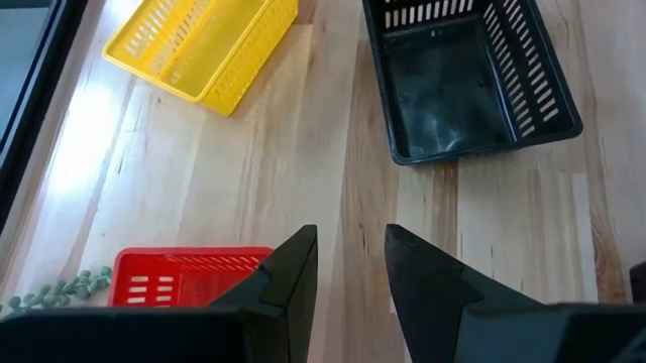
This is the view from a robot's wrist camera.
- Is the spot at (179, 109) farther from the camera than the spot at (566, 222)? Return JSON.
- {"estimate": true}
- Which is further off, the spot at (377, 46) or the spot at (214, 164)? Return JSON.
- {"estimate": "spot at (214, 164)"}
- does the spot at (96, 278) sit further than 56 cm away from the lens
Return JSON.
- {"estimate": false}
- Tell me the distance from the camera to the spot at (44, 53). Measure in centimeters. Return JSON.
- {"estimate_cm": 34.4}
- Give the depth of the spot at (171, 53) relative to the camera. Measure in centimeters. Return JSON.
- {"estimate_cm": 31.8}
